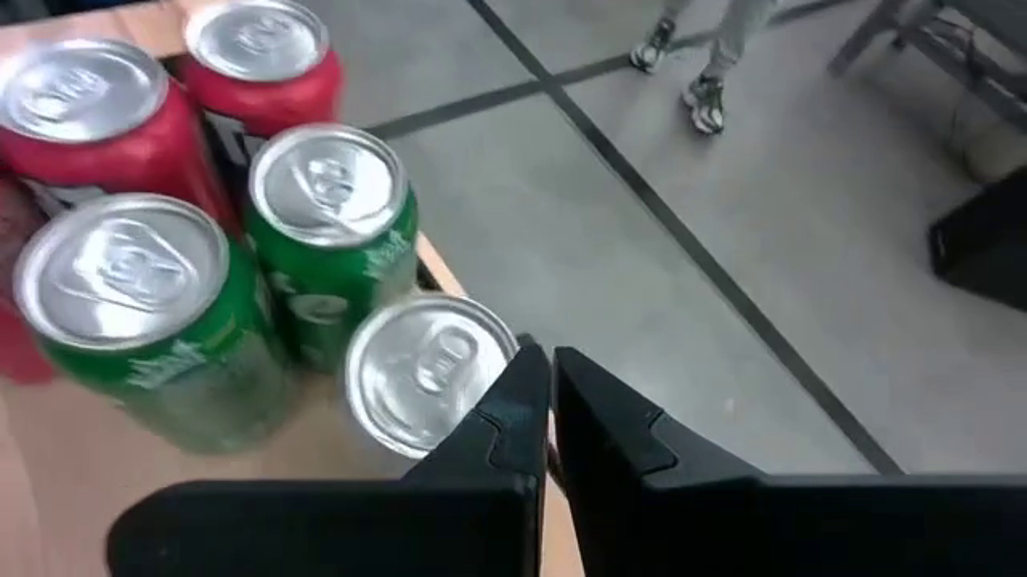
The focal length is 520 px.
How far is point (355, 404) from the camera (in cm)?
15.1
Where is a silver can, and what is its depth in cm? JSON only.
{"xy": [434, 347], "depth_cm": 16.4}
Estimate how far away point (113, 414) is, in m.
0.242
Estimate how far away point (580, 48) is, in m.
2.077
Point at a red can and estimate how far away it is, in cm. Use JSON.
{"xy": [262, 66], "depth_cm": 21.0}
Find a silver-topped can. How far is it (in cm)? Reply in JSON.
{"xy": [140, 294], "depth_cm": 15.3}
